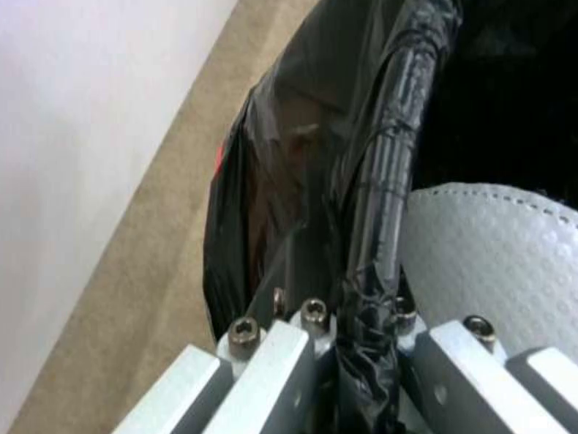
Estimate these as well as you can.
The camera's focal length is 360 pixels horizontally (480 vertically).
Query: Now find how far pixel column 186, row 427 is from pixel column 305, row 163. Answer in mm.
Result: Taking depth into account, pixel column 305, row 163 and pixel column 186, row 427 are 76 millimeters apart.
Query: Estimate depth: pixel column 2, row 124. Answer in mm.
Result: In this image, the depth of pixel column 2, row 124 is roughly 340 millimeters.
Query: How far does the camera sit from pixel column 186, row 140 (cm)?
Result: The camera is separated from pixel column 186, row 140 by 76 centimeters.
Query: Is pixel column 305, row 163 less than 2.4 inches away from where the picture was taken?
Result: no
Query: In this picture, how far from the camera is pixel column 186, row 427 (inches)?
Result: Pixel column 186, row 427 has a depth from the camera of 3 inches.
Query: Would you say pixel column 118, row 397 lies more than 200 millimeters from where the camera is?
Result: yes
